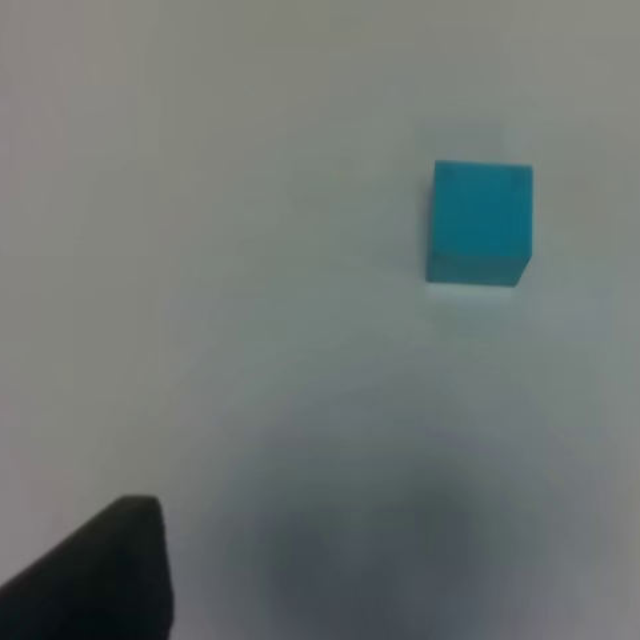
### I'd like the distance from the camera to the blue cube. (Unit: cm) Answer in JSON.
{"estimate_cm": 31.2}

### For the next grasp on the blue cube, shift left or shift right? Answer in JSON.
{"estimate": "right"}

